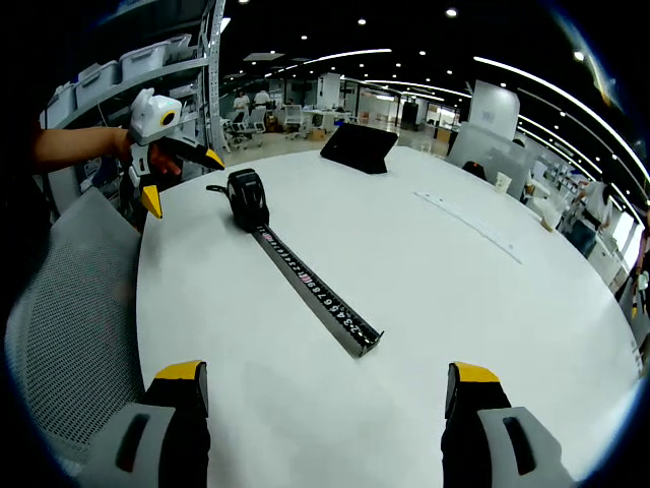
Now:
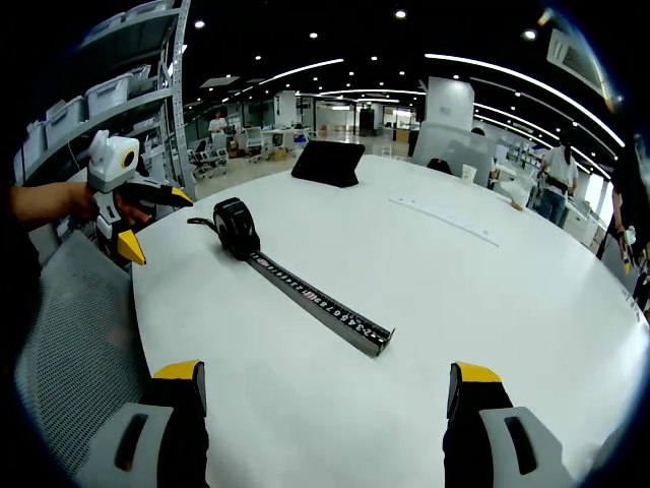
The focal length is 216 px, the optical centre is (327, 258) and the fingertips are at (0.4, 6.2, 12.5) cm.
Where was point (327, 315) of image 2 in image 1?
[317, 303]
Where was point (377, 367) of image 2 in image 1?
[359, 369]
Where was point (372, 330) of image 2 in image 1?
[359, 328]
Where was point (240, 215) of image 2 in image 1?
[251, 186]
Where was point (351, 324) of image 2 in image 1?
[340, 317]
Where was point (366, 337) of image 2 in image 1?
[351, 334]
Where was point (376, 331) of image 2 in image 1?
[364, 330]
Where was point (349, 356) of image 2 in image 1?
[334, 353]
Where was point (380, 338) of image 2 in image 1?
[366, 338]
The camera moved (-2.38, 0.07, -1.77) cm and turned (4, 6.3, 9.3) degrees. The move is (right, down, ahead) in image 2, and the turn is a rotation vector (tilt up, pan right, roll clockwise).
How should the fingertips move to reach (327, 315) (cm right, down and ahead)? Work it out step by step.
Same point in image 1: (317, 303)
Lens distortion: small
With the camera's turn undone = (317, 303) rotated by (-4, -6.3, -9.3) degrees = (302, 322)
Disparity in x = 302 - 327 = -25 px
Pixels from centre = 302 - 327 = -25 px
Depth = (focal length · move right - pixels from centre · move ahead) / disparity = (216 · (-2.38) - (-25) · (-1.77)) / (-25) = (-514.08 - 44.25) / (-25) = -558.33 / (-25) = 22.3 cm
Right of the camera ≈ 0.0 cm
Down from the camera ≈ 6.1 cm
Offset = (right, down, depth) - fingertips = (0.0, 6.1, 22.3) - (0.4, 6.2, 12.5) = (-0.4, -0.1, 9.8) cm
Would the fingertips close on that exact spot? no
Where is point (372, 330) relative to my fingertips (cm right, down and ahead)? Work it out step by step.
Same point in image 1: (359, 328)
Lens distortion: small
With the camera's turn undone = (359, 328) rotated by (-4, -6.3, -9.3) degrees = (348, 340)
Disparity in x = 348 - 372 = -24 px
Pixels from centre = 348 - 327 = 21 px
Depth = (focal length · move right - pixels from centre · move ahead) / disparity = (216 · (-2.38) - 21 · (-1.77)) / (-24) = (-514.08 - (-37.17)) / (-24) = -476.91 / (-24) = 19.9 cm
Right of the camera ≈ 4.3 cm
Down from the camera ≈ 7.1 cm
Offset = (right, down, depth) - fingertips = (4.3, 7.1, 19.9) - (0.4, 6.2, 12.5) = (3.9, 0.9, 7.4) cm
Would the fingertips close on that exact spot? no
